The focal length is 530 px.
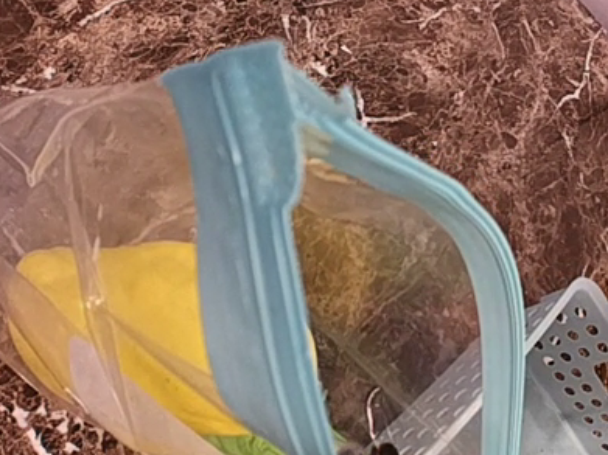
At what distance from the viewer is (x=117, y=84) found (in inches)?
11.96

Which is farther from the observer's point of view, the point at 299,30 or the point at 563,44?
the point at 563,44

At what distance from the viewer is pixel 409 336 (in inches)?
12.69

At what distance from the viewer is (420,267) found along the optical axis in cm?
34.2

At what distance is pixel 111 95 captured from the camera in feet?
0.97

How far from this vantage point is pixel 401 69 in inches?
15.41

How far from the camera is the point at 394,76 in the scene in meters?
0.39

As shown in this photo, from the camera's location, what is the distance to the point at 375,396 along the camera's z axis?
0.30m

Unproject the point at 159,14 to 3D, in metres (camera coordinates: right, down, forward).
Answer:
(-0.099, -0.140, 0.330)

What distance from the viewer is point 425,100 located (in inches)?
15.38

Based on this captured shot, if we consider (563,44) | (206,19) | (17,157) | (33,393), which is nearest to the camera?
(33,393)

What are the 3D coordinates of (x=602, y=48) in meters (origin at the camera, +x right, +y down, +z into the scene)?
(0.344, -0.204, 0.525)

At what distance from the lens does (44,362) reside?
0.768 feet

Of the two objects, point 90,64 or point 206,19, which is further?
point 206,19

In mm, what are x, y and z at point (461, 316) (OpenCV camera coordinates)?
(103, 60, 341)

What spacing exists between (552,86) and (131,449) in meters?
0.46

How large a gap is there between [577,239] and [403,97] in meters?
0.19

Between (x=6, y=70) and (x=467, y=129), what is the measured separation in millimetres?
331

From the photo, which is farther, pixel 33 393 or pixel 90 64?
pixel 90 64

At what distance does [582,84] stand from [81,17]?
0.47 meters

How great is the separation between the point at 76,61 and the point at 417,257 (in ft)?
0.82

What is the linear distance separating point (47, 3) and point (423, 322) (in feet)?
1.05

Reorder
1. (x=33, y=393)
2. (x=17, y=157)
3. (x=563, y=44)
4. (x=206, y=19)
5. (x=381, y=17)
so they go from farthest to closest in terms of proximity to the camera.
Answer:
1. (x=563, y=44)
2. (x=381, y=17)
3. (x=206, y=19)
4. (x=17, y=157)
5. (x=33, y=393)
